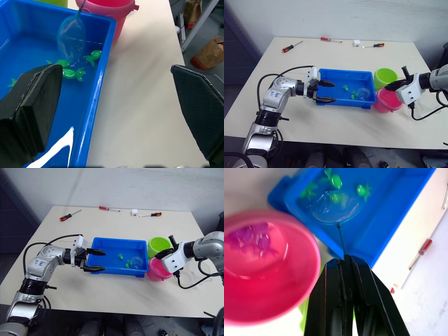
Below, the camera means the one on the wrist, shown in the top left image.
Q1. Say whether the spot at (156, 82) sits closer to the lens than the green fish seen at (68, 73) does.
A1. No.

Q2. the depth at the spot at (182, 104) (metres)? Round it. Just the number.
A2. 0.09

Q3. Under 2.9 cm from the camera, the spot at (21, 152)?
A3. No.

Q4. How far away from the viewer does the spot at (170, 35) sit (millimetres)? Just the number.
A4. 386

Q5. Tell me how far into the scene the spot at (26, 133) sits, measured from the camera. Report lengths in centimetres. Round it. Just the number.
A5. 6

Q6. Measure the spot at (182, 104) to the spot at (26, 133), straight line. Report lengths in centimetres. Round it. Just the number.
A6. 7

